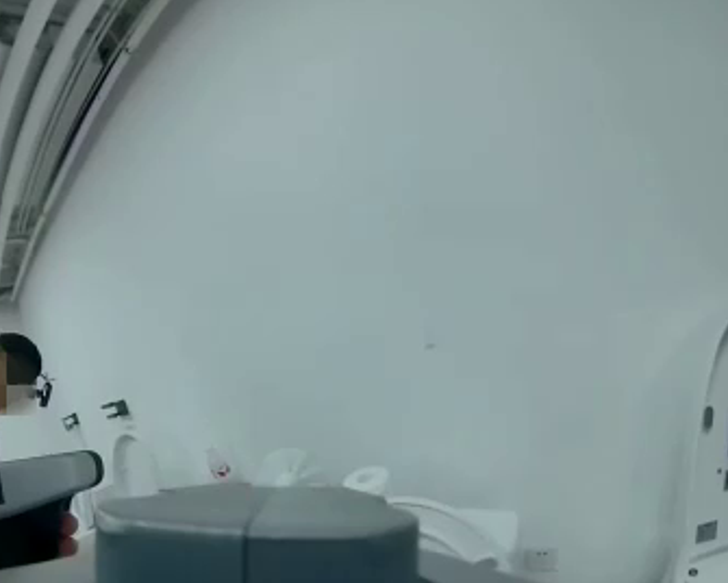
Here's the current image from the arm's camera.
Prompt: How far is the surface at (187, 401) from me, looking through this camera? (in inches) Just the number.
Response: 44.8

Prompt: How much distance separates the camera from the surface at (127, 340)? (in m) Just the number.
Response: 1.301

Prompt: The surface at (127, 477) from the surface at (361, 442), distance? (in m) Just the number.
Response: 1.087

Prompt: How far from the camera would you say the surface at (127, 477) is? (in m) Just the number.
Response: 1.012

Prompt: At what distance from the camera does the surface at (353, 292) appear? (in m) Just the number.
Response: 0.856

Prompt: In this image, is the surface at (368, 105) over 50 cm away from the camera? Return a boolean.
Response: true

